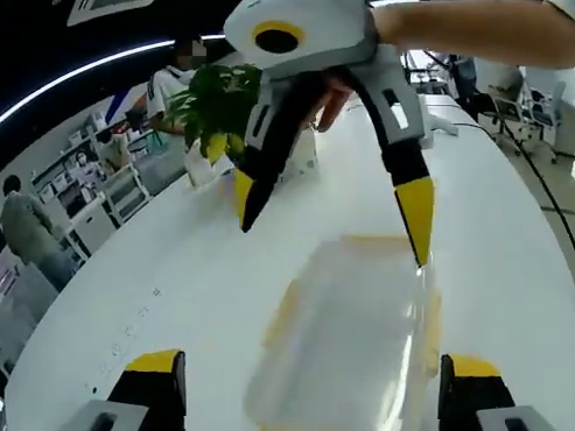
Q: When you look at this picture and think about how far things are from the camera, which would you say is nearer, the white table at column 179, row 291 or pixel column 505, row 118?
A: That would be the white table at column 179, row 291.
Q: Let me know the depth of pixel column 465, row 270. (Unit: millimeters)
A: I'd estimate 220 millimeters.
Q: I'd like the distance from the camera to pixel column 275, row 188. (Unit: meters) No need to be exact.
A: I'd estimate 0.56 meters.
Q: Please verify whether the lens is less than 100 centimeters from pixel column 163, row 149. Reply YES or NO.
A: NO.
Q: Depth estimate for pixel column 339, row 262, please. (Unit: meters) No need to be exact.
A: Its depth is about 0.30 meters.
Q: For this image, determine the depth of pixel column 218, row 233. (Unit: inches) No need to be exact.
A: 18 inches or so.
